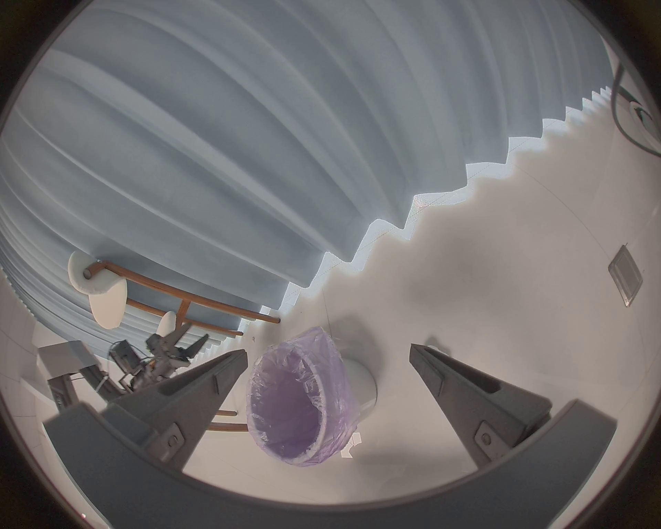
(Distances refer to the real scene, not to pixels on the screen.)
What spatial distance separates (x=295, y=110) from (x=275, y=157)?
0.11 metres

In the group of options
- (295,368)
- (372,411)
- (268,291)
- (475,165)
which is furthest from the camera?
(268,291)

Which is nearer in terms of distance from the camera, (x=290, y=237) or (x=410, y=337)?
(x=410, y=337)

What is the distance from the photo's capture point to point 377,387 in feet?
1.30

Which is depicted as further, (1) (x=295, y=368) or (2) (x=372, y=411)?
(2) (x=372, y=411)

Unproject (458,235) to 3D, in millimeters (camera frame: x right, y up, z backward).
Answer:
(357, 80, -427)

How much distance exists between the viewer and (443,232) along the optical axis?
45.8 centimetres

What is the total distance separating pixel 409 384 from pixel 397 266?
322mm

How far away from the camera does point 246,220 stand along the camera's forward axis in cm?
46.3

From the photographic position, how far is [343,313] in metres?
0.57

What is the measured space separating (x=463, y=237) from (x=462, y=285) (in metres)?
0.14

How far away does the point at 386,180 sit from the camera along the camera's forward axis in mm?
400

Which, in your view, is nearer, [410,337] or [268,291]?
[410,337]

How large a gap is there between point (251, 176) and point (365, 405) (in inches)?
22.01

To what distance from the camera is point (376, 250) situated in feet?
1.95

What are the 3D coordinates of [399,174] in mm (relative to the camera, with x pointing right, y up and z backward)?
(192, 249, -440)

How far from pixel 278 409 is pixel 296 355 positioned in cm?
16.5

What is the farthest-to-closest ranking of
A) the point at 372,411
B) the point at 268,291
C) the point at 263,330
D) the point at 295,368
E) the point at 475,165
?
the point at 263,330 → the point at 268,291 → the point at 475,165 → the point at 372,411 → the point at 295,368

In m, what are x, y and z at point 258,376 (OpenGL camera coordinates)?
(-0.161, -0.251, -0.343)

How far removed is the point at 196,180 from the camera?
35.0 centimetres

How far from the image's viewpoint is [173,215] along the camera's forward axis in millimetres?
335

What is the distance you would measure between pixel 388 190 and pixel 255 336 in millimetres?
859

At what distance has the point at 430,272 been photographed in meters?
0.44
